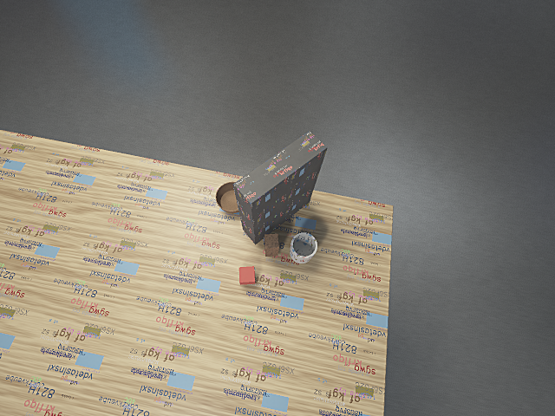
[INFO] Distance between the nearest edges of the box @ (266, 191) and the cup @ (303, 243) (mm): 55
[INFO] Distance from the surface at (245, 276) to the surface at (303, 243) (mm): 159
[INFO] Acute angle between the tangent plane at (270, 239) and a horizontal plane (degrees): 0
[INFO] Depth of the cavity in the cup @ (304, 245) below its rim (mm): 53
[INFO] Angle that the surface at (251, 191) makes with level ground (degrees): 0
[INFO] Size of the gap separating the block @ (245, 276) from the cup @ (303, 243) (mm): 89
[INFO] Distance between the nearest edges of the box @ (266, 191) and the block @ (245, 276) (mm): 58
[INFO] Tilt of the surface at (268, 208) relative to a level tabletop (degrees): 90
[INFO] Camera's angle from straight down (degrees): 23
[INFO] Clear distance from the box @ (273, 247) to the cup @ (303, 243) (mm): 27
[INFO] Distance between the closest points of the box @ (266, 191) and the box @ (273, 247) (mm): 12
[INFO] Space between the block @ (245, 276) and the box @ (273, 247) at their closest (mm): 39
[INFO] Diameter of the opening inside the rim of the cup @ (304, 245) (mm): 50
